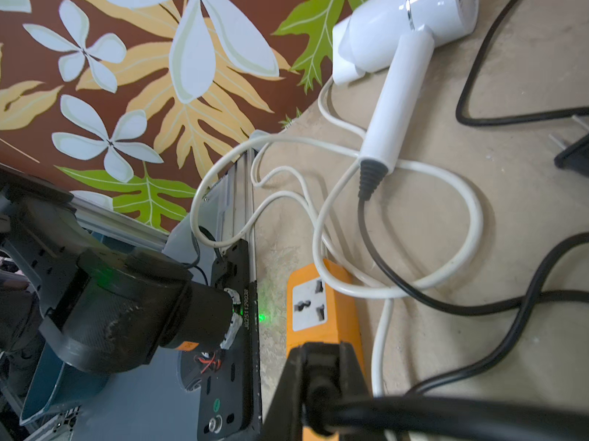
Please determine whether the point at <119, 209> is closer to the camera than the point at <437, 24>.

No

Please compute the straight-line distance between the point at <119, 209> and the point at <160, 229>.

0.086 meters

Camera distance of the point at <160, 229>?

0.589 meters

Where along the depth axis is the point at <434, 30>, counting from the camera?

0.217 meters

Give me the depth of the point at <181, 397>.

0.309 meters

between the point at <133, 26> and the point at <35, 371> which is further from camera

The point at <35, 371>

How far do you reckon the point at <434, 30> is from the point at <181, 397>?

0.456 meters

